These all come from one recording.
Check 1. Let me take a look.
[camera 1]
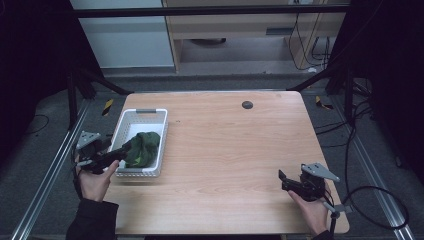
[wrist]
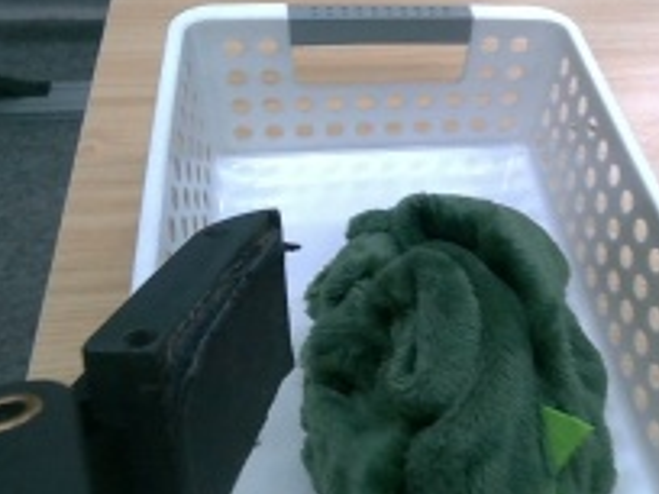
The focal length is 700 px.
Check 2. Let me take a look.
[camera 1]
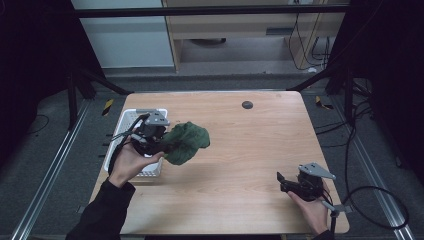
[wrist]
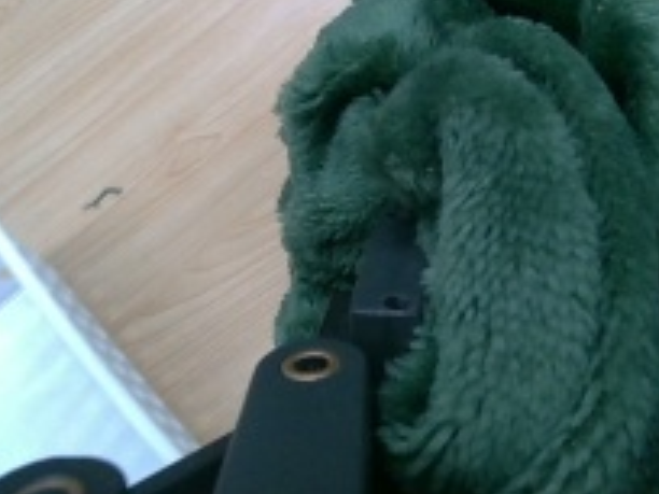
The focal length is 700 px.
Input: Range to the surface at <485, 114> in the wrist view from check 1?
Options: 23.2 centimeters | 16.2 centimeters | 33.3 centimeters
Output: 33.3 centimeters
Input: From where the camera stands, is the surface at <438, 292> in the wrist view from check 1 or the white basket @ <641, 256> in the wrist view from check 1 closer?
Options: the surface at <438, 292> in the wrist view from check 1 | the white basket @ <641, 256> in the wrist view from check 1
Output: the surface at <438, 292> in the wrist view from check 1
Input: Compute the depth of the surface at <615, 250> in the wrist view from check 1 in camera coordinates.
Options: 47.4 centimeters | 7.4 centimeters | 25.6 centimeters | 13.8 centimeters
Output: 25.6 centimeters
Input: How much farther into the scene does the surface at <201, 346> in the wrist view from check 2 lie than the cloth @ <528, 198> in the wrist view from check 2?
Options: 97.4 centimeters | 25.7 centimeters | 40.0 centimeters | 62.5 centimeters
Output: 25.7 centimeters
